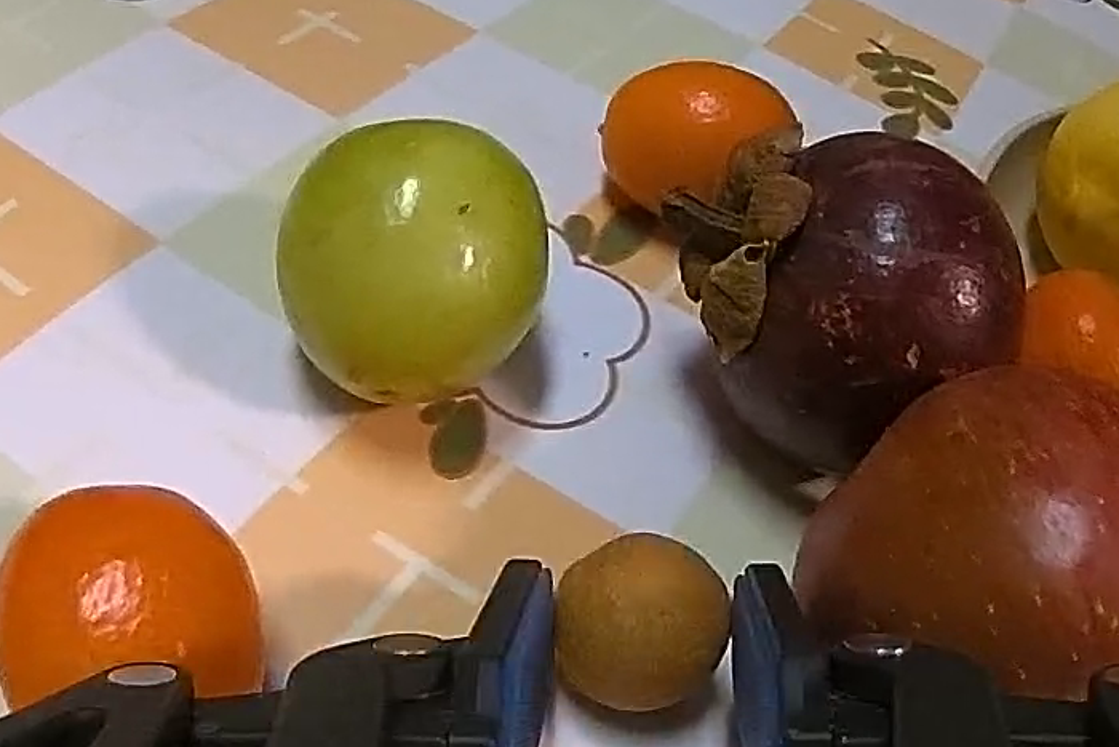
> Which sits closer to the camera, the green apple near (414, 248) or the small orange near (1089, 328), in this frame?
green apple
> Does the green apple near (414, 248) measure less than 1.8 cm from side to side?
No.
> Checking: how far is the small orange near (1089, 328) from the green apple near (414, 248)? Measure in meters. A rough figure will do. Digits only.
0.13
